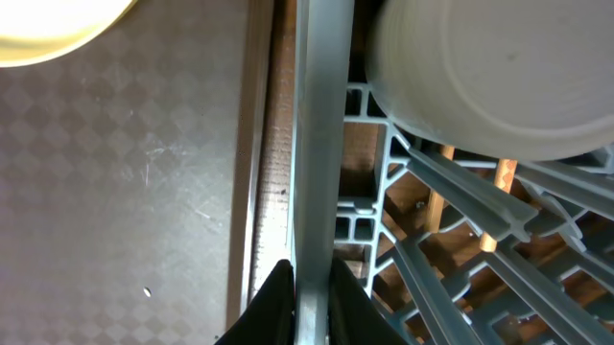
Looking at this photo, is the spot at (x=551, y=312) farther from the camera than the spot at (x=273, y=226)?
=> Nope
Does the spot at (x=582, y=79) appear closer to the camera than the spot at (x=477, y=269) in this picture?
=> Yep
How far does the camera sit from the spot at (x=545, y=83)?
=> 63 mm
